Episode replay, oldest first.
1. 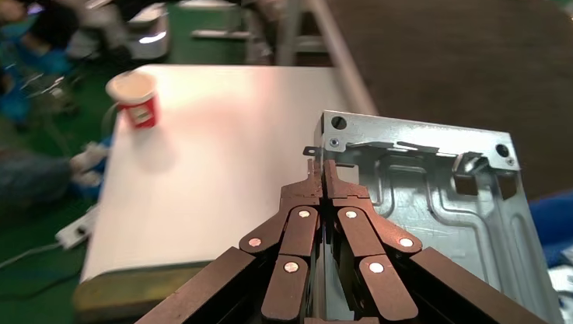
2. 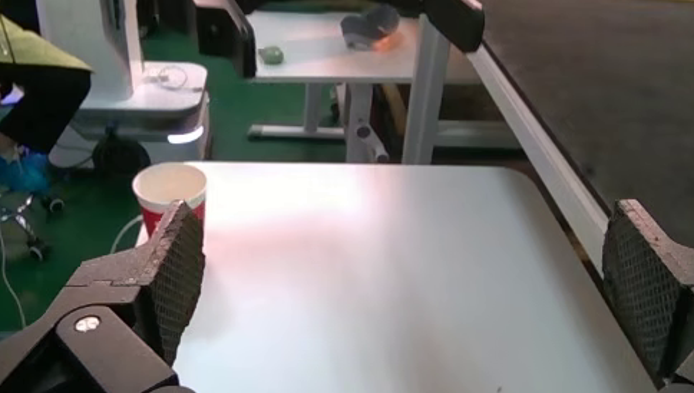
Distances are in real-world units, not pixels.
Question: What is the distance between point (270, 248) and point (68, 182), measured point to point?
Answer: about 70.1 in

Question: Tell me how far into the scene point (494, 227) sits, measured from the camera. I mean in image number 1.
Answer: about 6.2 in

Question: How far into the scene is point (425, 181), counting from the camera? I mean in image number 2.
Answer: about 36.6 in

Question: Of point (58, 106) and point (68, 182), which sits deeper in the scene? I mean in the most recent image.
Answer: point (68, 182)

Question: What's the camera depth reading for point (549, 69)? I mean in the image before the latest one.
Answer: about 22.0 in

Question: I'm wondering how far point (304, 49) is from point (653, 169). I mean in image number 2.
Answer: about 40.9 in

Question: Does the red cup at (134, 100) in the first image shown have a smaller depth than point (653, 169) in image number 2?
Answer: nope

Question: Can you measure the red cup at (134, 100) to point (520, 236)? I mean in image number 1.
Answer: about 26.7 in

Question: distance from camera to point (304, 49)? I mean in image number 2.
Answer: about 58.5 in

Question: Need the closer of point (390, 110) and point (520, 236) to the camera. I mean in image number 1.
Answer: point (520, 236)

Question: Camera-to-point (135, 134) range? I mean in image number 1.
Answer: about 29.2 in

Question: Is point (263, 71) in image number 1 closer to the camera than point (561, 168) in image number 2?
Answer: nope

